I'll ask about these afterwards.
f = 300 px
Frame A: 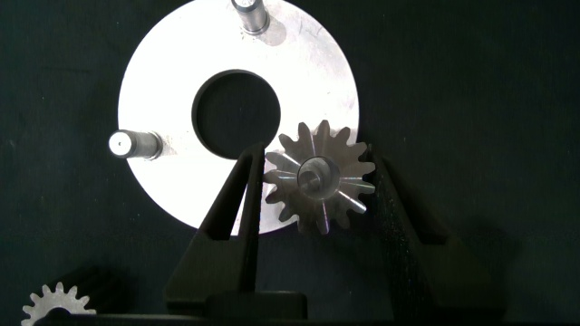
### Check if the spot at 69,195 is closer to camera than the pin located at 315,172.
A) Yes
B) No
B

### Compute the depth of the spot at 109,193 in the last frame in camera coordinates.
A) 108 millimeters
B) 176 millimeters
B

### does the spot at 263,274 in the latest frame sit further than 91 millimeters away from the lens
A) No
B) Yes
B

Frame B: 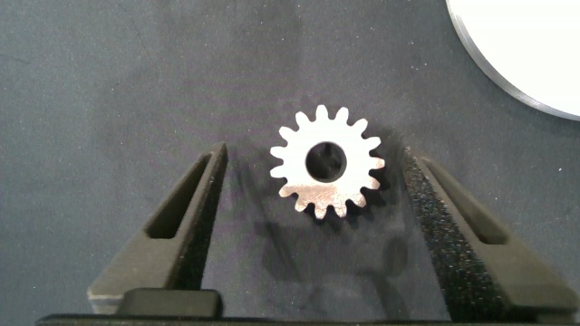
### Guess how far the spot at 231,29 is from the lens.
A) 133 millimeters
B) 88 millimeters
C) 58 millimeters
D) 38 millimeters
A

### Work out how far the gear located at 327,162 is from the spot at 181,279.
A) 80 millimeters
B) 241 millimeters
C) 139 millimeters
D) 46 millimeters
A

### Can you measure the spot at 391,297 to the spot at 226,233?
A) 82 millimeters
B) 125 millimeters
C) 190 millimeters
A

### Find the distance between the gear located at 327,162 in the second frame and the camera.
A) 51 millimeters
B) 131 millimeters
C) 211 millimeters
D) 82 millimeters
B

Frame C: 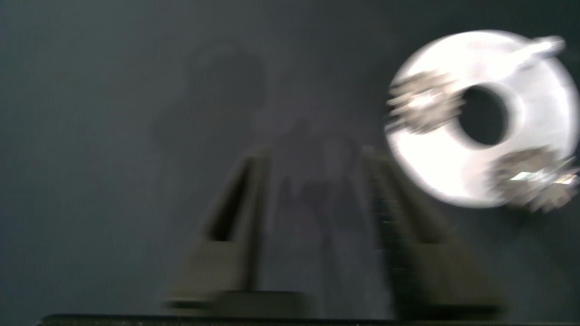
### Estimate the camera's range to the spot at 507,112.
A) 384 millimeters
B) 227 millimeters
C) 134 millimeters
B

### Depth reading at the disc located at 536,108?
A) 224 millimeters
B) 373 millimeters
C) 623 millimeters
A

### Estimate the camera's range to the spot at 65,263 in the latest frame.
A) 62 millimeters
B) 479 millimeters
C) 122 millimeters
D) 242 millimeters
D

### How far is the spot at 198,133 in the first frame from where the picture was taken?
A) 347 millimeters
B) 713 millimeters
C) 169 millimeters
C

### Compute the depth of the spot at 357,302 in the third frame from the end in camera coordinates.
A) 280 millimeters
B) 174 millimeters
B

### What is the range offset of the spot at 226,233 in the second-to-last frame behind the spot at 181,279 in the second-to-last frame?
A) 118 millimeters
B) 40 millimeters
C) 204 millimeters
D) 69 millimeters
D

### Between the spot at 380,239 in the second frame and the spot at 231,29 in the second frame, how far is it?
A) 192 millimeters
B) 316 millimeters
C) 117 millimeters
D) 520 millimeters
C

